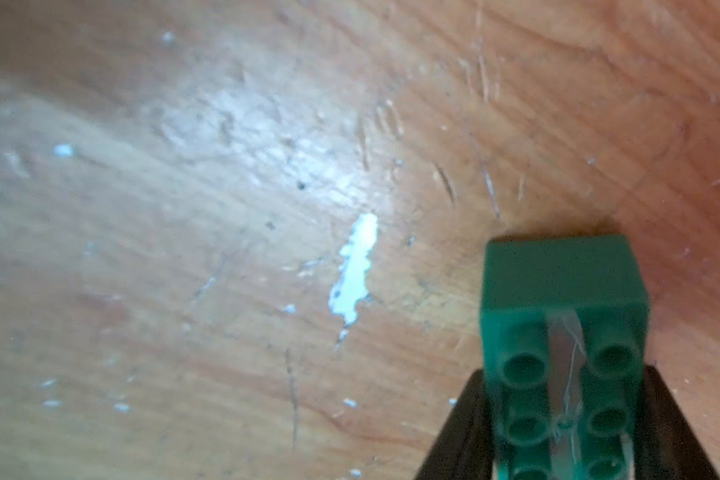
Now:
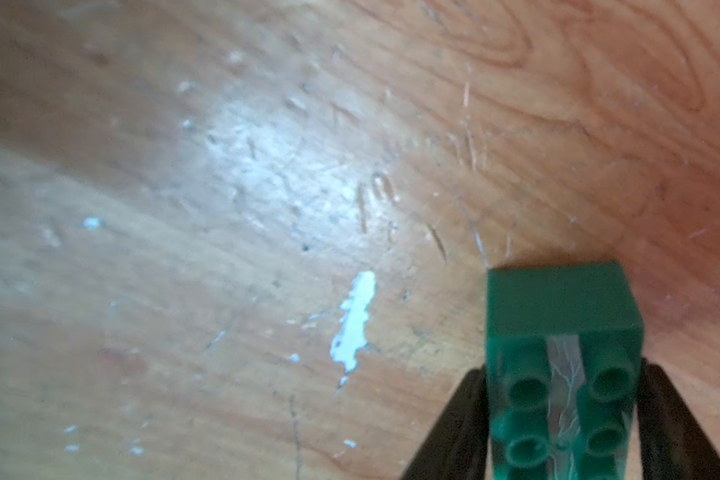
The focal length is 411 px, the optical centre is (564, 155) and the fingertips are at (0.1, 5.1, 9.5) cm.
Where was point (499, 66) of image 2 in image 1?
out of view
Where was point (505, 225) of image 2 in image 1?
[518, 166]
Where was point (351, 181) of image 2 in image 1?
[351, 110]
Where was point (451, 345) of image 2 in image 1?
[458, 297]
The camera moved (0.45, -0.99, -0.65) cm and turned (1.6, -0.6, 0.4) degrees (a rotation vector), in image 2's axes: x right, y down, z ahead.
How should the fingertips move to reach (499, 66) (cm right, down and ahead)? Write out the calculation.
Same point in image 1: out of view, so can't triangulate
Depth: about 7.7 cm
Right of the camera = (x - centre x) * depth / focal length = (499 - 564) * 7.7 / 411 = -1.2 cm
Down from the camera = (y - centre y) * depth / focal length = (66 - 155) * 7.7 / 411 = -1.7 cm
From the fingertips = (right, down, depth) - fingertips = (-1.2, -1.7, 7.7) - (0.1, 5.1, 9.5) = (-1.3, -6.8, -1.8) cm
If I closed now, would that point be between the fingertips? no
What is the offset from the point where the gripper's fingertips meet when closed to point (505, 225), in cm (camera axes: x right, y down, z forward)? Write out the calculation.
Same point in image 1: (518, 166)
Lens distortion: small
Without the rotation = (518, 166) rotated by (-1.6, 0.6, -0.4) degrees = (522, 178)
Shift in y = 178 - 225 = -47 px
Pixels from centre = 178 - 155 = 23 px
Depth = (focal length * move down - pixels from centre * move ahead) / shift = (411 * (-0.99) - 23 * (-0.65)) / (-47) = (-406.89 - (-14.95)) / (-47) = -391.94 / (-47) = 8.3 cm
Right of the camera = (x - centre x) * depth / focal length = (505 - 564) * 8.3 / 411 = -1.2 cm
Down from the camera = (y - centre y) * depth / focal length = (225 - 155) * 8.3 / 411 = 1.4 cm
From the fingertips = (right, down, depth) - fingertips = (-1.2, 1.4, 8.3) - (0.1, 5.1, 9.5) = (-1.3, -3.7, -1.2) cm
If I closed now, would that point be between the fingertips? no
